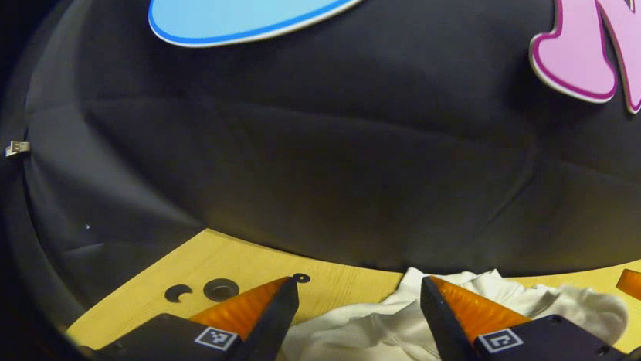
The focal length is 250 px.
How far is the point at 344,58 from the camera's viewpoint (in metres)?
0.174

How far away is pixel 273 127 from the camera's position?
0.231 metres

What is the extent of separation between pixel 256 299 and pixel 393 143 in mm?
174

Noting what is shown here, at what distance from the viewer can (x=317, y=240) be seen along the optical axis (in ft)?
1.088

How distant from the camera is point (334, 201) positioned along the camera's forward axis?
27.1 centimetres

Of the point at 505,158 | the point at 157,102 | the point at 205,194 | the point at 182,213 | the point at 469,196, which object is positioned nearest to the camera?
the point at 505,158

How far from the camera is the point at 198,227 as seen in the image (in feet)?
1.415

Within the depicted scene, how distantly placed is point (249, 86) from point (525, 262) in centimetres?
44.1

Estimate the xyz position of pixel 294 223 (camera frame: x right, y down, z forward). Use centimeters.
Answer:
(-3.5, 6.4, 32.1)

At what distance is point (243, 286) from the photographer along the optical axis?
316mm

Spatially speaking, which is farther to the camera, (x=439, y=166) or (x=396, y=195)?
(x=396, y=195)

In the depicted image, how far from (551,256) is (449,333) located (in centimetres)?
33.5

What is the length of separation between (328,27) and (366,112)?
0.287 ft

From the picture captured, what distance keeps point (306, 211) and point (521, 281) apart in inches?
14.80

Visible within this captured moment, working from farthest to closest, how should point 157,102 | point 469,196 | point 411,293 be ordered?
point 411,293
point 157,102
point 469,196

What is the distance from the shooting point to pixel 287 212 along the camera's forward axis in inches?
12.12

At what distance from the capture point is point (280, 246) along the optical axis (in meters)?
0.374

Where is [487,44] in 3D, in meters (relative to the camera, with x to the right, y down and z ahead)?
(0.125, -0.122, 0.132)

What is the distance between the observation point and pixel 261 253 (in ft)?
1.281

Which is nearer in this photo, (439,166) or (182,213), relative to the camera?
(439,166)

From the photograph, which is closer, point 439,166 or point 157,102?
point 439,166

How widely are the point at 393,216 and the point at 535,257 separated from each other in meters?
0.244

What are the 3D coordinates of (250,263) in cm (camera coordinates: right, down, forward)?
(-11.6, 14.9, 36.7)
